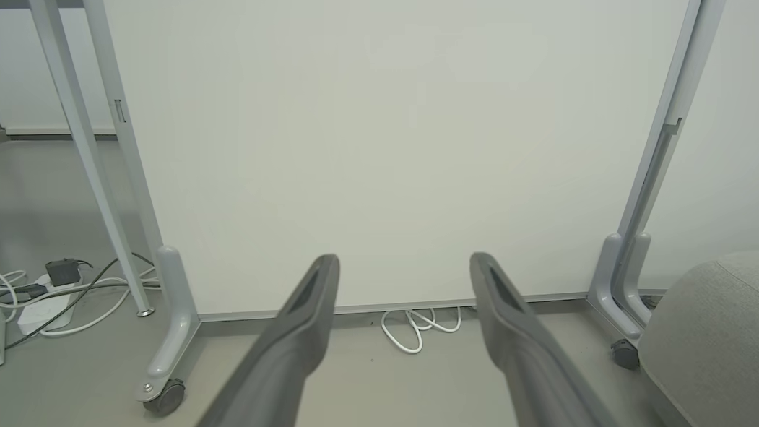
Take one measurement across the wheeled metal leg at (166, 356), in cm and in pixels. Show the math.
Physical span ≈ 27.6 cm
Endpoints: (158, 413), (181, 260)
Span in the image = √((181 − 158)² + (413 − 260)²) = 155 px
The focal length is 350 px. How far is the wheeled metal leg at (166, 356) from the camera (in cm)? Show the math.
Depth = focal length × physical span ÷ span in the image = 350 × 27.6 ÷ 155 = 62.3 cm
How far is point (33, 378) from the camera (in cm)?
65.4
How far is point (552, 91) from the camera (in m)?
0.640
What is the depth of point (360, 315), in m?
0.880
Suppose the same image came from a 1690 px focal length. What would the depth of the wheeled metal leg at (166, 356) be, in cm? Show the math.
Depth = focal length × physical span ÷ span in the image = 1690 × 27.6 ÷ 155 = 300.9 cm
